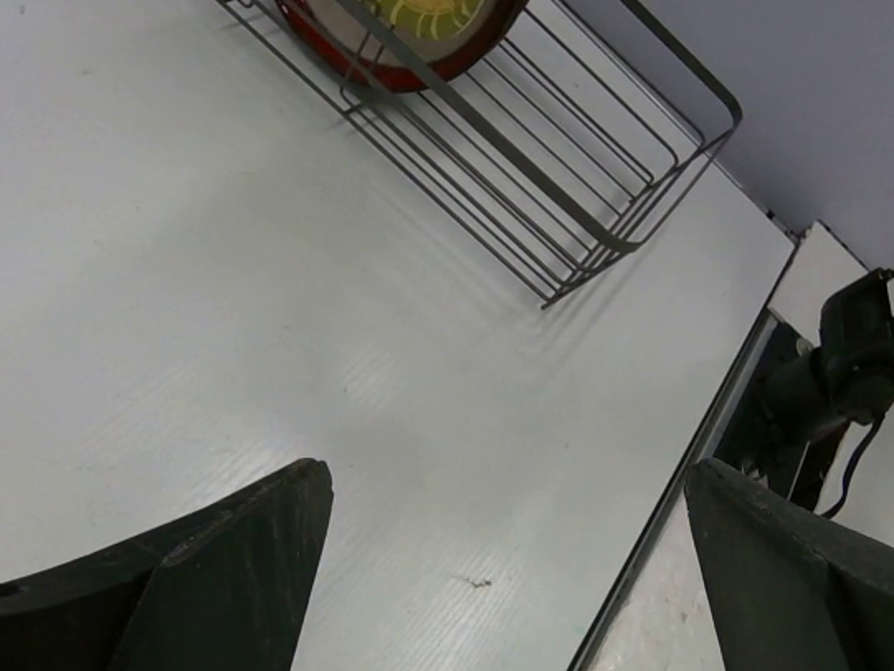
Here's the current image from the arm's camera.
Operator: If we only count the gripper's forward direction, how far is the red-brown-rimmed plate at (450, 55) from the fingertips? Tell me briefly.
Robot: The gripper's remaining advance to be level with the red-brown-rimmed plate at (450, 55) is 397 mm.
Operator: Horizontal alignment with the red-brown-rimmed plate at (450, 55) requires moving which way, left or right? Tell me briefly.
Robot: From the hand's current position, the red-brown-rimmed plate at (450, 55) is to the left.
